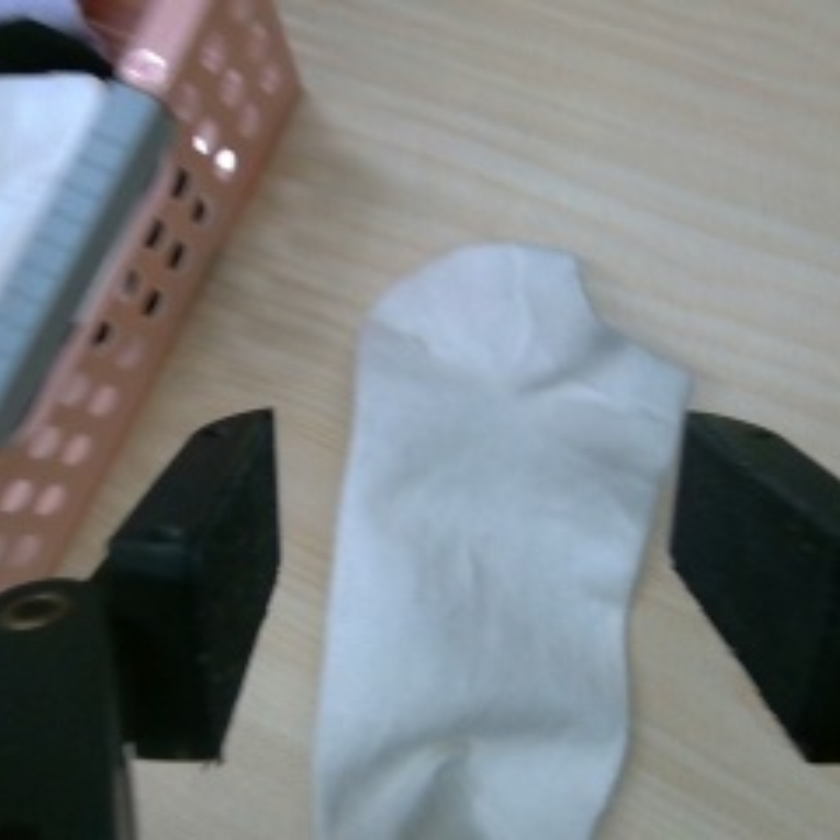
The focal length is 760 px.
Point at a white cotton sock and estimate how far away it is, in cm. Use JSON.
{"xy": [519, 411], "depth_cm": 21.5}
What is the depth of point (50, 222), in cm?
14.9
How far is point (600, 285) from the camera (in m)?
0.22
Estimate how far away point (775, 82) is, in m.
0.22
